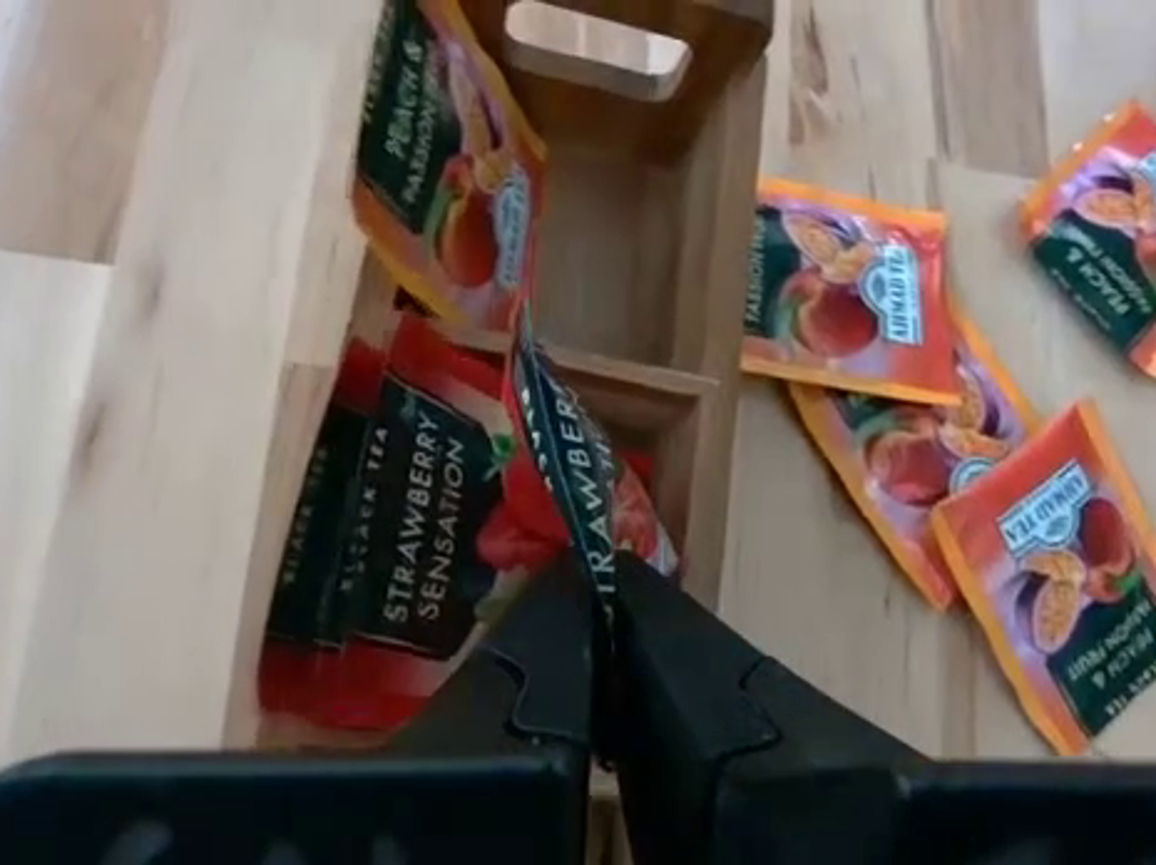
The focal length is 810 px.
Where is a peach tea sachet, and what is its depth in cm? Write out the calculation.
Position in the image: (1092, 617)
Edge pixels: (1005, 462), (1135, 694)
Apparent size = sqrt((1135 - 1005)^2 + (694 - 462)^2) = 266 px
True size ≈ 7.4 cm
Depth = focal length * true size / apparent size = 810 * 7.4 / 266 = 22.5 cm
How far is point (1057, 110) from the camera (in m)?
0.26
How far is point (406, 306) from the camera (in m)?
0.15
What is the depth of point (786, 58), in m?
0.24
